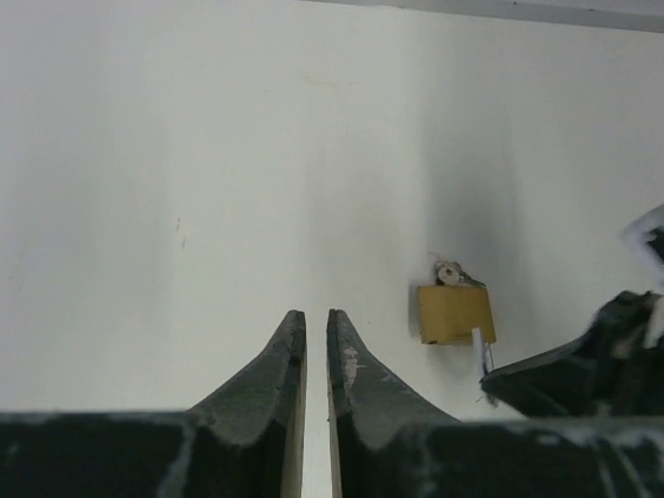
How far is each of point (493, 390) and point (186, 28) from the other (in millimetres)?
429

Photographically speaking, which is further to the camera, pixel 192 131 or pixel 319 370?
pixel 192 131

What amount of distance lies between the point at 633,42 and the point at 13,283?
0.67m

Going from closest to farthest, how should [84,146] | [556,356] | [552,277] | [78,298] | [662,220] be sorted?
[662,220] < [556,356] < [78,298] < [84,146] < [552,277]

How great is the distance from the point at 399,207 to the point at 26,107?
0.35 m

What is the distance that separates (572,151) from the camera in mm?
527

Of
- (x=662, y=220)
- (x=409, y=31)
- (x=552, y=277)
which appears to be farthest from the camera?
(x=409, y=31)

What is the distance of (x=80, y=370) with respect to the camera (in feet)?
1.35

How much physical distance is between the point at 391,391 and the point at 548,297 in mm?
444

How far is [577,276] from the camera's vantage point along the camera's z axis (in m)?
0.49

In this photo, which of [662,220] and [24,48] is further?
[24,48]

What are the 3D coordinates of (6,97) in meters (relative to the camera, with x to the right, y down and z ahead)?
(-0.294, -0.137, 0.452)

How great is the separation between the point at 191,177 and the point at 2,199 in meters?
0.16

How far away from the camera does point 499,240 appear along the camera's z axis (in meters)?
0.49

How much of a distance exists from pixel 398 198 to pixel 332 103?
0.374 ft

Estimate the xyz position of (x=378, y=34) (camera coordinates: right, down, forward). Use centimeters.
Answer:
(4.7, -22.0, 52.5)

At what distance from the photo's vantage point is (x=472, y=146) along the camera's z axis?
0.51m

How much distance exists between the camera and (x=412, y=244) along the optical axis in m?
0.48

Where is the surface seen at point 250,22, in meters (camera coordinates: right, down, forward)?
(-0.081, -0.224, 0.506)

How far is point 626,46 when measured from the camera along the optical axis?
56.8 cm

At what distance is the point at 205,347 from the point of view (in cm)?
43.1

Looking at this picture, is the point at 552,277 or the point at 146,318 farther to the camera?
the point at 552,277

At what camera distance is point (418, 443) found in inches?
1.29
